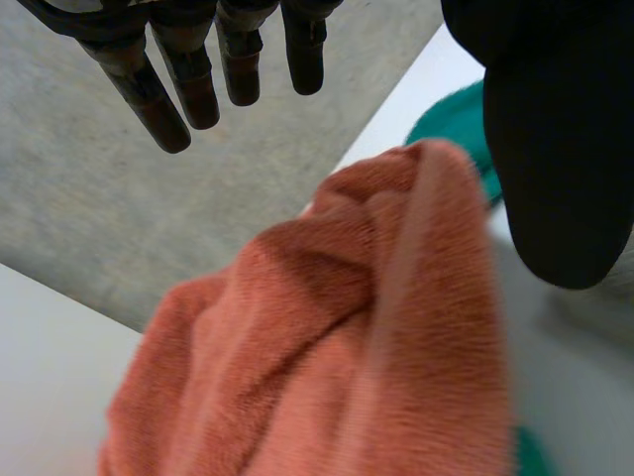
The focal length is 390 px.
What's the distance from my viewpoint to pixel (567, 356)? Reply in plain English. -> Seen from the camera, pixel (567, 356) lies at a depth of 132 mm.
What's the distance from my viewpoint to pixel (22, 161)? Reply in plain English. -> Seen from the camera, pixel (22, 161) lies at a depth of 418 mm.
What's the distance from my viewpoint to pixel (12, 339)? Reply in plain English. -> Seen from the camera, pixel (12, 339) lies at a depth of 345 mm.
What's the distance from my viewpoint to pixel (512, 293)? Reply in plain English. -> Seen from the camera, pixel (512, 293) lies at a depth of 162 mm.
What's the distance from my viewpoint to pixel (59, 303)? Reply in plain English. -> Seen from the camera, pixel (59, 303) lies at a depth of 431 mm.
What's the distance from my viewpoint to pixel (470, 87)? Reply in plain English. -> Seen from the camera, pixel (470, 87) lies at a depth of 251 mm.
